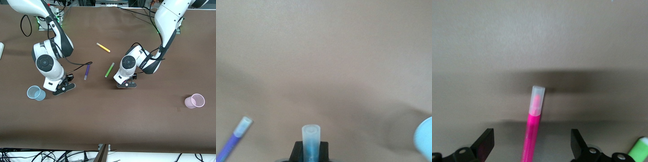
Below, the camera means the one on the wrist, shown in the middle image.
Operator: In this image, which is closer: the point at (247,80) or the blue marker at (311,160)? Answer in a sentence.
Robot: Out of the point at (247,80) and the blue marker at (311,160), closest to the camera is the blue marker at (311,160).
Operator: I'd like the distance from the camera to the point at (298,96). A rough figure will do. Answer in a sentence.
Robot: In this image, the depth of the point at (298,96) is roughly 30 centimeters.
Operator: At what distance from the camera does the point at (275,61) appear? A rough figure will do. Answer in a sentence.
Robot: From where the picture was taken, the point at (275,61) is about 29 centimeters away.
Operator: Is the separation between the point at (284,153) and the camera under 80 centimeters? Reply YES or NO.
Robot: YES
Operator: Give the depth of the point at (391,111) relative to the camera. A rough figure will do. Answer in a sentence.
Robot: From where the picture was taken, the point at (391,111) is about 31 centimeters away.
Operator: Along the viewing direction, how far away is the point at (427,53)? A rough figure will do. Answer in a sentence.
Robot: The estimated depth of the point at (427,53) from the camera is 29 centimeters.
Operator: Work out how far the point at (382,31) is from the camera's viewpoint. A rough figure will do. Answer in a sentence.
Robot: The camera sees the point at (382,31) at a depth of 29 centimeters.
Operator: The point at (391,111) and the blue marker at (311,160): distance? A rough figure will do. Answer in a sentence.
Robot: The point at (391,111) and the blue marker at (311,160) sit about 21 centimeters from each other.
